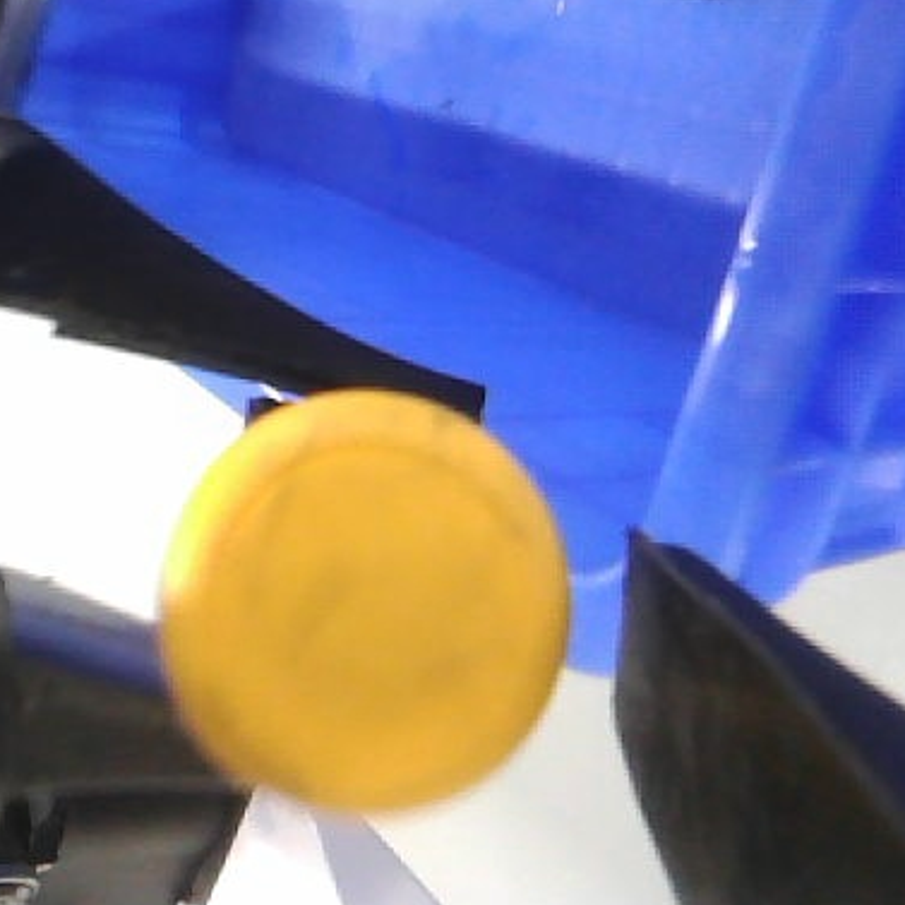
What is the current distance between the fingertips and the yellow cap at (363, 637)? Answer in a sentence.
The straight-line distance between the gripper tips and the yellow cap at (363, 637) is 1.2 cm.
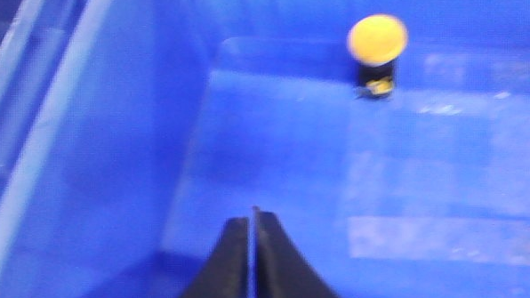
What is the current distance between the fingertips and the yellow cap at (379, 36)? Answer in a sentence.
The straight-line distance between the gripper tips and the yellow cap at (379, 36) is 24.0 cm.
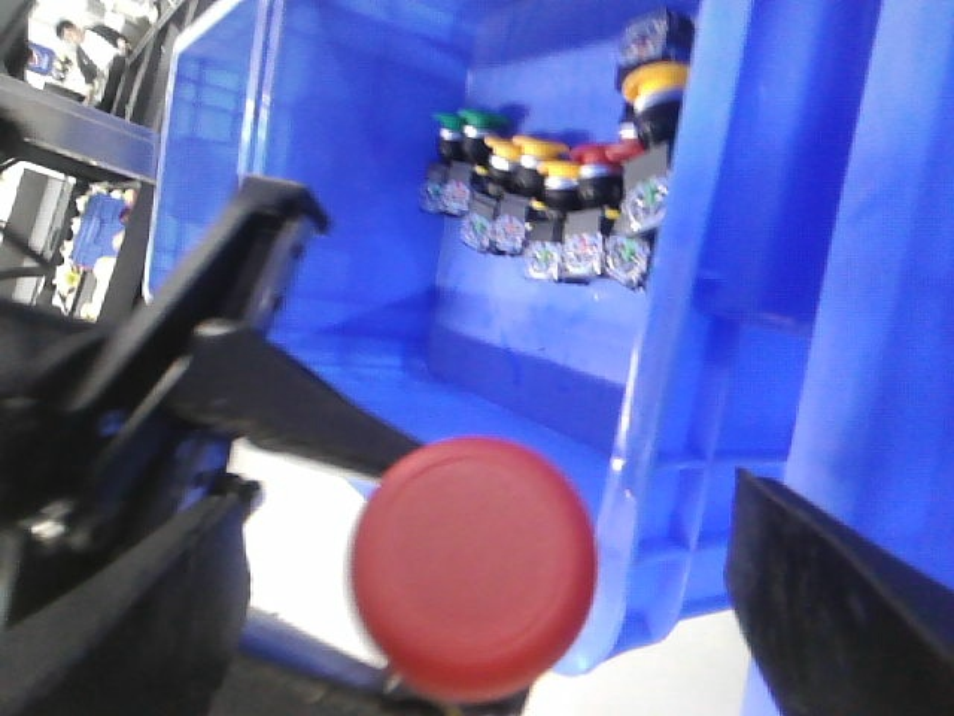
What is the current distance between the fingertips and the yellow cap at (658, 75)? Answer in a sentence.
The straight-line distance between the gripper tips and the yellow cap at (658, 75) is 29.0 cm.
